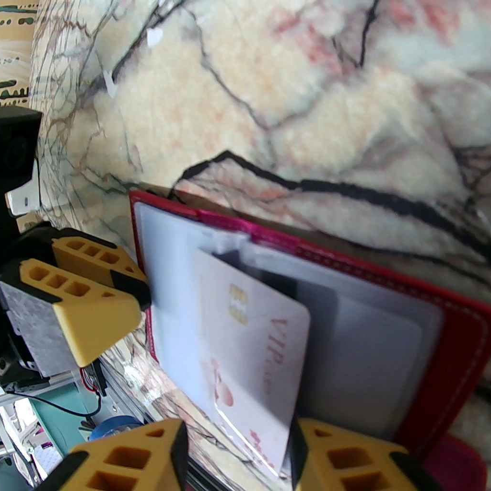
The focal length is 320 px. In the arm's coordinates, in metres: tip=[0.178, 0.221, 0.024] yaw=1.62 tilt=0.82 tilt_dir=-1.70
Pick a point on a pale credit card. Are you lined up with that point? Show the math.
Pale credit card: pixel (252, 345)
Going straight down, the gripper lands at: (273, 390)
Gap right in the image ~ -0.010 m
Gap up in the image ~ 0.013 m
Image right, in the arm's axes = (cos(yaw), sin(yaw)) = (cos(1.62), sin(1.62)) = (-0.049, 0.999)
Image up, in the arm's axes = (-sin(yaw), cos(yaw)) = (-0.999, -0.049)
Move = gap right * image right + gap up * image up = -0.010 * (-0.049, 0.999) + 0.013 * (-0.999, -0.049) = (-0.012, -0.011) m
New position = tip + move = (0.178, 0.221) + (-0.012, -0.011) = (0.166, 0.210) m
Distance to move = sqrt((-0.012)**2 + (-0.011)**2) = 0.016 m
Lined up (within 0.02 m)? 0.016 < 0.02, so yes
